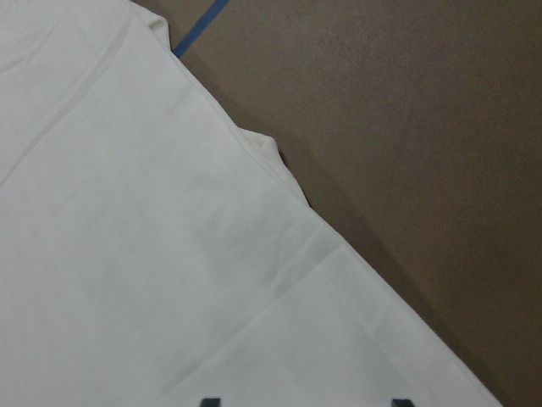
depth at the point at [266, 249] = 21.3 cm
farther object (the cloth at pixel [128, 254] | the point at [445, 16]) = the cloth at pixel [128, 254]
